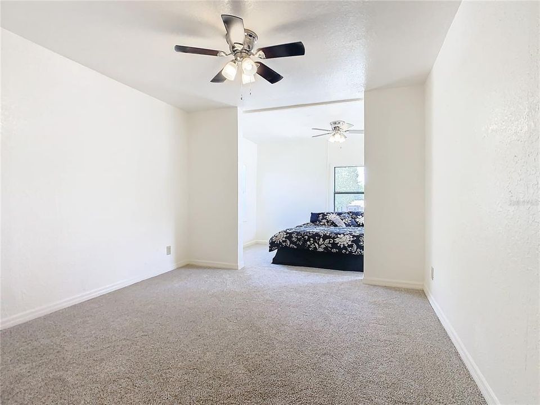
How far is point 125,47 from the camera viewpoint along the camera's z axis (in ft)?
8.48

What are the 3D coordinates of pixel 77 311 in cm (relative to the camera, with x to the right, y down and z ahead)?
(-176, 99, 267)

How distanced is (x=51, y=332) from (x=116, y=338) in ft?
1.81

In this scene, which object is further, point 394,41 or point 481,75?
point 394,41

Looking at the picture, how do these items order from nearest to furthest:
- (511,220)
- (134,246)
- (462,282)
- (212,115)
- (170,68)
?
(511,220)
(462,282)
(170,68)
(134,246)
(212,115)

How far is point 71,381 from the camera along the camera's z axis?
1.65m

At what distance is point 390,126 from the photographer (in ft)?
11.6

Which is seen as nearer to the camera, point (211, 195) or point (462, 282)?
point (462, 282)

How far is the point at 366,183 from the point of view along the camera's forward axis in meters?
3.62

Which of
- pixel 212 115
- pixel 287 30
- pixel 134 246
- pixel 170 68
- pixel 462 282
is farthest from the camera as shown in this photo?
pixel 212 115

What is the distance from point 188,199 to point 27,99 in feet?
7.81

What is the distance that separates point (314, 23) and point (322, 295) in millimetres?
2542

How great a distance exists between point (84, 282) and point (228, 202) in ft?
6.71

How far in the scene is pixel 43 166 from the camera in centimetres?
260

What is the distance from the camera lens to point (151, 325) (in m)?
2.36

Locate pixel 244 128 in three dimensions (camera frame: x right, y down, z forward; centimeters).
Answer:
(-50, -146, 577)

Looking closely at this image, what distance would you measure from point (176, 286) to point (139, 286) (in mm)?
446

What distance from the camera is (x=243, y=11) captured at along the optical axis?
6.89 ft

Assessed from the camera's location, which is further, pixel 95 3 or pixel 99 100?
pixel 99 100

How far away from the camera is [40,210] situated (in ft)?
8.46

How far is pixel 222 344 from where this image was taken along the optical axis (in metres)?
2.05

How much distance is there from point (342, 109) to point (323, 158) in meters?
2.34

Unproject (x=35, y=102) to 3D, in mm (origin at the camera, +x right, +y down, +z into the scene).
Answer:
(-2041, -873, 2543)
